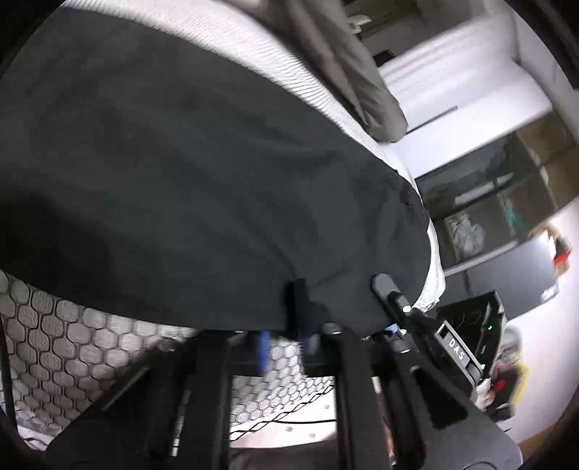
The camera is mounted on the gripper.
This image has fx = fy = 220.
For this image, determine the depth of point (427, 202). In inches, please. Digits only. 75.4
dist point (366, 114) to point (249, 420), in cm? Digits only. 74.2
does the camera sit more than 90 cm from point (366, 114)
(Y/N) N
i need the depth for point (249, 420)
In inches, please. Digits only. 4.1
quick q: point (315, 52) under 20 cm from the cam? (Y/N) N
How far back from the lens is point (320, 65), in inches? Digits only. 19.8
